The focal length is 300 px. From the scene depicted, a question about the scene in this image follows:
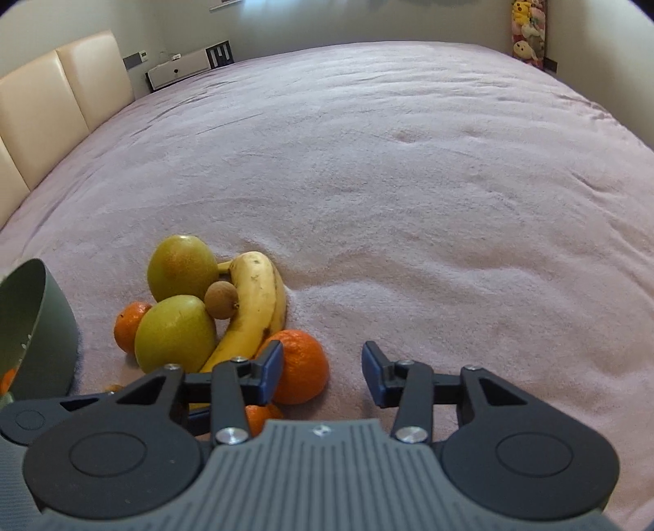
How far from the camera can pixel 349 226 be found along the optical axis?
0.277 metres

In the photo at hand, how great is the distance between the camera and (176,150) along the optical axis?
521mm

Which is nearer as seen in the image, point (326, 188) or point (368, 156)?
point (326, 188)

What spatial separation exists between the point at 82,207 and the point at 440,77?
0.849 m

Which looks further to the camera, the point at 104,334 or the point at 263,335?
the point at 104,334

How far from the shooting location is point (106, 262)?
12.75 inches

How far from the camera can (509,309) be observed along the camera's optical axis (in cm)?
19.5

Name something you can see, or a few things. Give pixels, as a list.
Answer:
- green colander [36,326]

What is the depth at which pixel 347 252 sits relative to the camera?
25.8 centimetres

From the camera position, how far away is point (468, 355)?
0.593 ft

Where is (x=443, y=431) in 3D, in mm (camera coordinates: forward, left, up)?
(147, -67, -88)

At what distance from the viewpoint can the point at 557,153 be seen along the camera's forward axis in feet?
1.063

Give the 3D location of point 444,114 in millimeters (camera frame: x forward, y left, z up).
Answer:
(430, -201, 268)

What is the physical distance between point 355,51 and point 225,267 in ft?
3.493

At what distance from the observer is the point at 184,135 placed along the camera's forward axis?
573 mm

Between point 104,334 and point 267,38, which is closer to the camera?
point 104,334

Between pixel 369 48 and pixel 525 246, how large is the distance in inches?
43.68

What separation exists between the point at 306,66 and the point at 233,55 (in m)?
1.395
